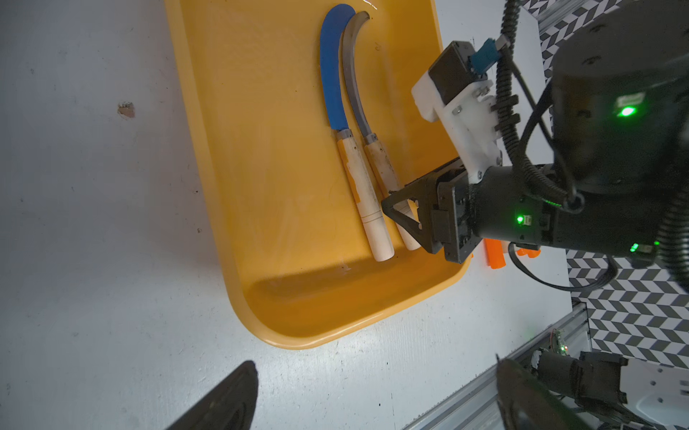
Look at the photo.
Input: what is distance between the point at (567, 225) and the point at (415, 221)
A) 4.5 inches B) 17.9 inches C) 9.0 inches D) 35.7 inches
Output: A
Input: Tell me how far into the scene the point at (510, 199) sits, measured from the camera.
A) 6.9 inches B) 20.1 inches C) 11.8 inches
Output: A
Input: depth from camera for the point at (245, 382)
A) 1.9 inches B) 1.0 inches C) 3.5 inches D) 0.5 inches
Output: C
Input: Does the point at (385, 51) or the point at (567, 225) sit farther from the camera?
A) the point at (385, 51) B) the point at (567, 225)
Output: A
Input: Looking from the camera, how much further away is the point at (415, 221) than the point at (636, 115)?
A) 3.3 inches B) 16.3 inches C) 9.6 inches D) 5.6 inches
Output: D
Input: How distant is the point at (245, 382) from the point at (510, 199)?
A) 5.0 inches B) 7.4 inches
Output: B
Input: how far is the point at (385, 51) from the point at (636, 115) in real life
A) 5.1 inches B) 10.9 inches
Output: B
